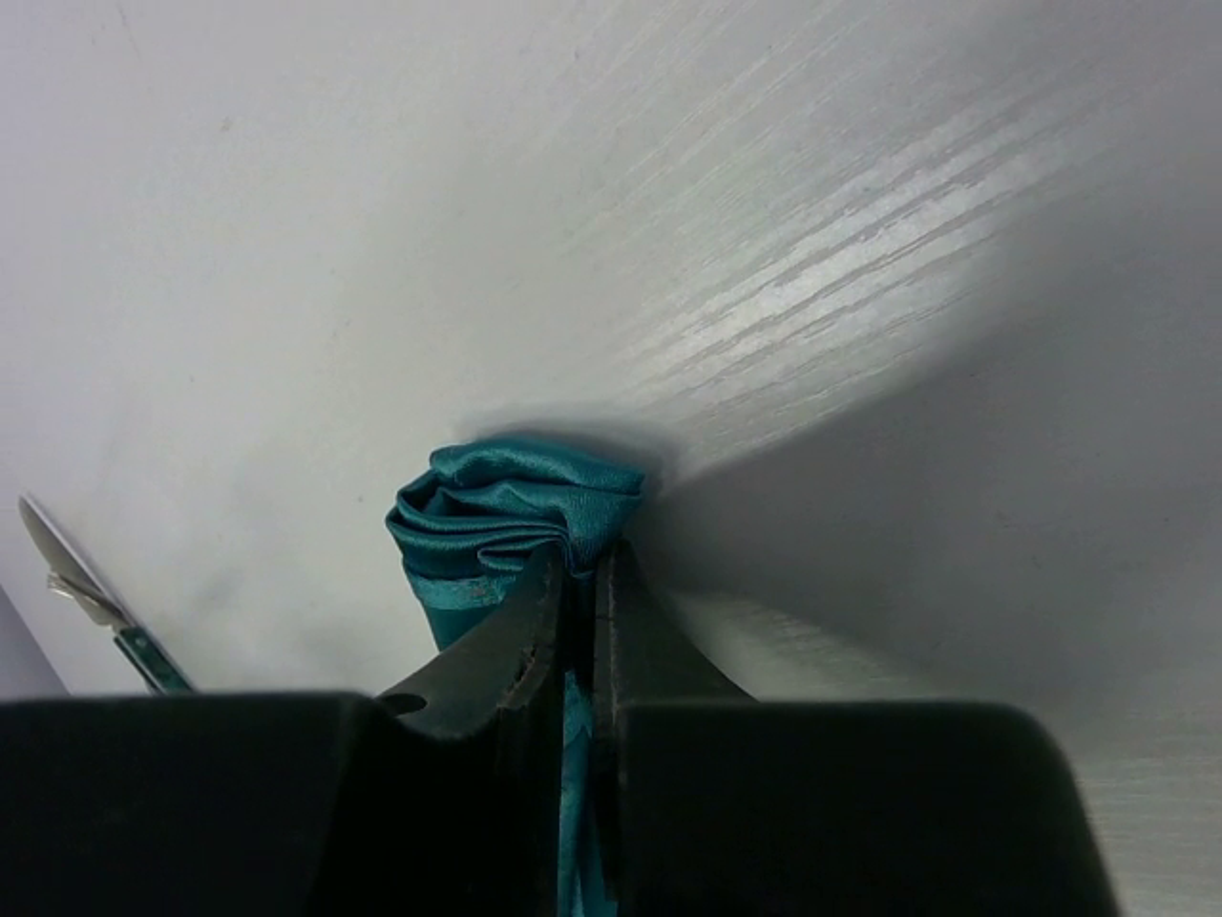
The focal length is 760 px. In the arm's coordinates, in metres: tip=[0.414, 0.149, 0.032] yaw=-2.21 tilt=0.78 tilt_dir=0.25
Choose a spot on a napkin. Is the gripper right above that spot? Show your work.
Napkin: pixel (506, 507)
Spot straight below the gripper: (616, 542)
Gap right in the image ≈ -0.018 m
Gap up in the image ≈ 0.009 m
Image right, in the arm's axes = (cos(yaw), sin(yaw)) = (cos(-2.21), sin(-2.21)) = (-0.597, -0.803)
Image up, in the arm's axes = (-sin(yaw), cos(yaw)) = (0.803, -0.597)
Move = gap right * image right + gap up * image up = -0.018 * (-0.597, -0.803) + 0.009 * (0.803, -0.597) = (0.018, 0.009) m
Target = tip + move = (0.414, 0.149) + (0.018, 0.009) = (0.432, 0.158) m
Length of the move = sqrt(0.018^2 + 0.009^2) = 0.02012 m
Lined up (within 0.02 m)? 0.02012 >= 0.02, so no
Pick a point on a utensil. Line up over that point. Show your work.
Utensil: pixel (79, 574)
Spot straight below the gripper: (616, 542)
Gap right in the image ≈ -0.382 m
Gap up in the image ≈ -0.145 m
Image right, in the arm's axes = (cos(yaw), sin(yaw)) = (cos(-2.21), sin(-2.21)) = (-0.597, -0.803)
Image up, in the arm's axes = (-sin(yaw), cos(yaw)) = (0.803, -0.597)
Move = gap right * image right + gap up * image up = -0.382 * (-0.597, -0.803) + (-0.145) * (0.803, -0.597) = (0.112, 0.393) m
Target = tip + move = (0.414, 0.149) + (0.112, 0.393) = (0.526, 0.542) m
Length of the move = sqrt(0.112^2 + 0.393^2) = 0.409 m
Lined up to begin with (within 0.02 m)? 0.409 >= 0.02, so no
